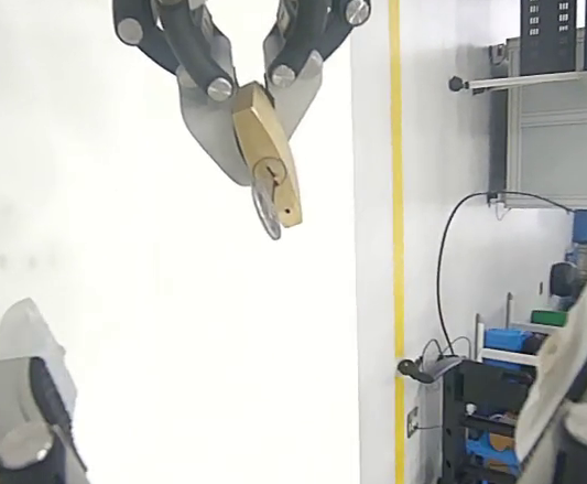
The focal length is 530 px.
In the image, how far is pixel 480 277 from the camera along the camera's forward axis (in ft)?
10.757

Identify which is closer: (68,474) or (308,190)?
(68,474)

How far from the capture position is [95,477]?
0.342 metres

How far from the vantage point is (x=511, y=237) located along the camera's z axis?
3.834m

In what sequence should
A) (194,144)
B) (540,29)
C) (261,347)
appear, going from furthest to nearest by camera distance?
1. (540,29)
2. (261,347)
3. (194,144)

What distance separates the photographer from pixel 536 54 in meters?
2.596

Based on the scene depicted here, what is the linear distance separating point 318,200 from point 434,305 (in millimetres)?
2281

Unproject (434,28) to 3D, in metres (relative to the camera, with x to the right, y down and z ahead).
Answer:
(0.683, -1.015, 2.534)

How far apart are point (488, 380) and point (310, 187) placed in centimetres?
223.2

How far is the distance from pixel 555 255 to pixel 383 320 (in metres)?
3.672

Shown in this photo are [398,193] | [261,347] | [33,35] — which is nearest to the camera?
[33,35]

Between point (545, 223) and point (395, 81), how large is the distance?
3161 mm

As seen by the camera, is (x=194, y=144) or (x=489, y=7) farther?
(x=489, y=7)

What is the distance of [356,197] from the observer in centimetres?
198.4

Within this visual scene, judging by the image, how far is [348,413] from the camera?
0.607 m

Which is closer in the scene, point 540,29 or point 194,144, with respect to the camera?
point 194,144

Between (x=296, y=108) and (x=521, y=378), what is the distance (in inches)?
101.45

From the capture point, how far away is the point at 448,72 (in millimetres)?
2718

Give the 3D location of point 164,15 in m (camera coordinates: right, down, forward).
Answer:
(-0.037, -0.067, 0.157)

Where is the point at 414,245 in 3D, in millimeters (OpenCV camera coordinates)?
(576, 12, 2438)

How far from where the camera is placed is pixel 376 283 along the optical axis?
2144 mm

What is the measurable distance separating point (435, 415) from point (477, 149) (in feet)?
5.032

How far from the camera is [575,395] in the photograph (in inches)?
3.47
